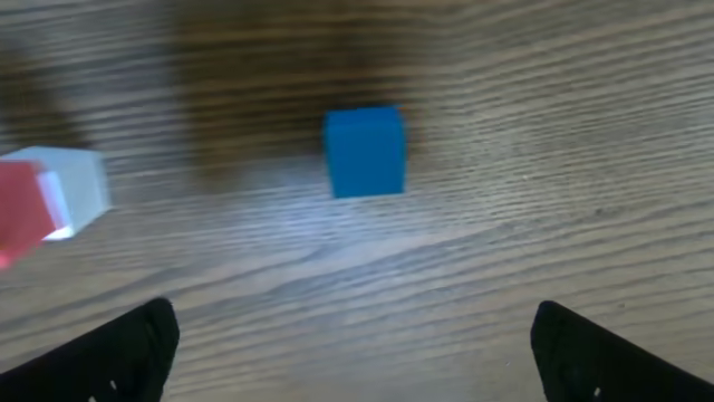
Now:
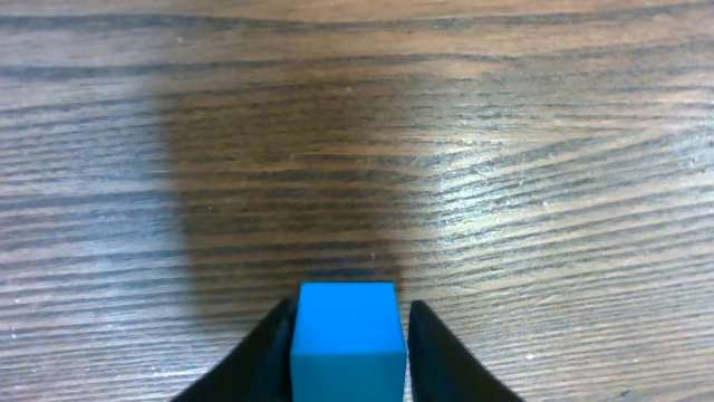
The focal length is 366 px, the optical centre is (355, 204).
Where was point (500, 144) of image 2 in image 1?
out of view
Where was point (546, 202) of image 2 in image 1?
[532, 41]
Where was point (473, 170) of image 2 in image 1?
[478, 15]
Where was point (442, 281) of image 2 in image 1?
[456, 110]
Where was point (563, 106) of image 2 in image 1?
out of view
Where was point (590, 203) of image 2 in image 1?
[566, 42]
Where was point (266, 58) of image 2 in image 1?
out of view
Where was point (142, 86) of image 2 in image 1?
out of view
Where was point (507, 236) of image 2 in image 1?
[504, 70]
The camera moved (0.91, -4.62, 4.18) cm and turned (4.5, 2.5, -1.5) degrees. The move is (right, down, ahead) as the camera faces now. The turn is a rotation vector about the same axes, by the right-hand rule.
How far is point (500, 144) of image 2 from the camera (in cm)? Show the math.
Same point in image 1: out of view, so can't triangulate
Estimated depth ≈ 9.0 cm
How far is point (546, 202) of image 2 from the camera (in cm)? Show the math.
Same point in image 1: (532, 41)
Lens distortion: small
Corrected for the turn = (532, 41) rotated by (-4.5, -2.5, 1.5) degrees = (511, 81)
Disparity in y = 81 − 202 = -121 px
Pixels from centre = 81 − 204 = -123 px
Depth = (focal length × move down − pixels from centre × move ahead) ÷ disparity = (366 × (-4.62) − (-123) × 4.18) ÷ (-121) = (-1690.92 − (-514.14)) ÷ (-121) = -1176.78 ÷ (-121) = 9.7 cm
